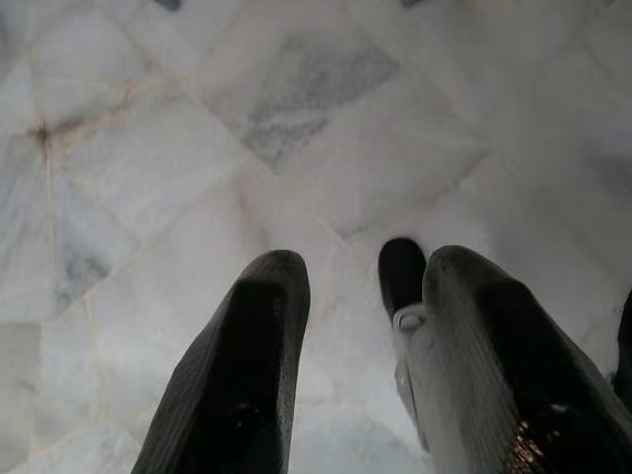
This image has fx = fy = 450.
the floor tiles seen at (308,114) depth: 68.7 cm
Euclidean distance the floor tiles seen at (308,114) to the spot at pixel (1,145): 53.8 cm
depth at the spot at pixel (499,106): 64.1 cm
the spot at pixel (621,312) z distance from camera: 60.7 cm
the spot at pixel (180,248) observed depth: 71.6 cm
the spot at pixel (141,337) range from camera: 72.4 cm
